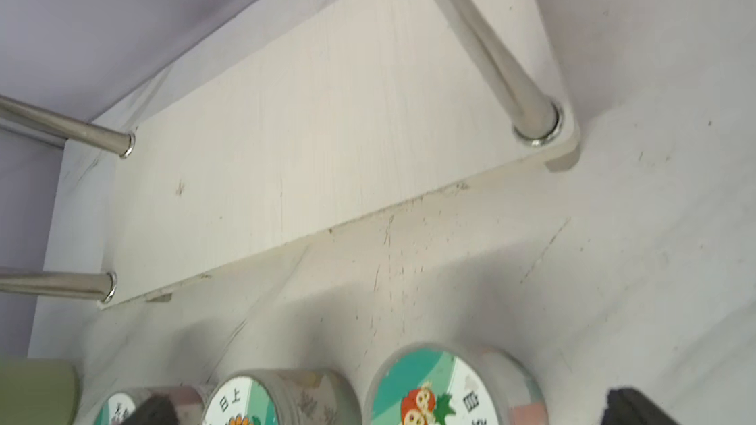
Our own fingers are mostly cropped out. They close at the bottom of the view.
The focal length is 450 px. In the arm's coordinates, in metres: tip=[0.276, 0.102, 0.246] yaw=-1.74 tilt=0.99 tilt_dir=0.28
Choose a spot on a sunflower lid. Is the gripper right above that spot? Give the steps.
Sunflower lid: pixel (240, 421)
Spot straight below the gripper: (605, 380)
Error right in the image: about -0.216 m
Error up in the image: about -0.027 m
Image right, in the arm's axes = (cos(yaw), sin(yaw)) = (cos(-1.74), sin(-1.74)) = (-0.168, -0.986)
Image up, in the arm's axes = (-sin(yaw), cos(yaw)) = (0.986, -0.168)
Move = error right * image right + error up * image up = -0.216 * (-0.168, -0.986) + (-0.027) * (0.986, -0.168) = (0.010, 0.218) m
Target = tip + move = (0.276, 0.102) + (0.010, 0.218) = (0.286, 0.320) m
Length of the move = sqrt(0.010^2 + 0.218^2) = 0.218 m
Lined up (within 0.02 m)? 0.218 >= 0.02, so no
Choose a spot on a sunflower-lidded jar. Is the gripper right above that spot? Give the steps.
Sunflower-lidded jar: pixel (281, 421)
Spot straight below the gripper: (605, 380)
Error right in the image: about -0.179 m
Error up in the image: about -0.025 m
Image right, in the arm's axes = (cos(yaw), sin(yaw)) = (cos(-1.74), sin(-1.74)) = (-0.168, -0.986)
Image up, in the arm's axes = (-sin(yaw), cos(yaw)) = (0.986, -0.168)
Move = error right * image right + error up * image up = -0.179 * (-0.168, -0.986) + (-0.025) * (0.986, -0.168) = (0.005, 0.181) m
Target = tip + move = (0.276, 0.102) + (0.005, 0.181) = (0.281, 0.283) m
Length of the move = sqrt(0.005^2 + 0.181^2) = 0.181 m
Lined up (within 0.02 m)? 0.181 >= 0.02, so no
